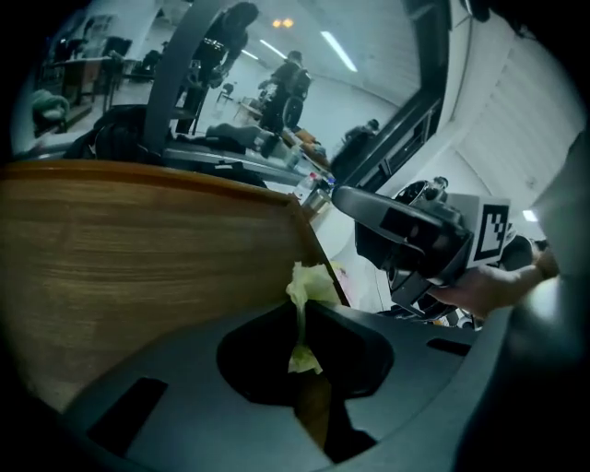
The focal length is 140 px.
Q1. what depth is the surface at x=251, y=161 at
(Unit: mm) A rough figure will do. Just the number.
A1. 757

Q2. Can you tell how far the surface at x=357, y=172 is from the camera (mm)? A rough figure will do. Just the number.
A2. 1472

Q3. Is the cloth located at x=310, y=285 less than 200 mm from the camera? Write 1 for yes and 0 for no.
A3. 1

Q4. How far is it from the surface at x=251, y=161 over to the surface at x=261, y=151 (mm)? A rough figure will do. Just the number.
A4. 315

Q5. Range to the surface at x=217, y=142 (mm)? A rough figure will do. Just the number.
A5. 618

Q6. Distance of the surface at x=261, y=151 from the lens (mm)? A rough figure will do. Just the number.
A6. 984

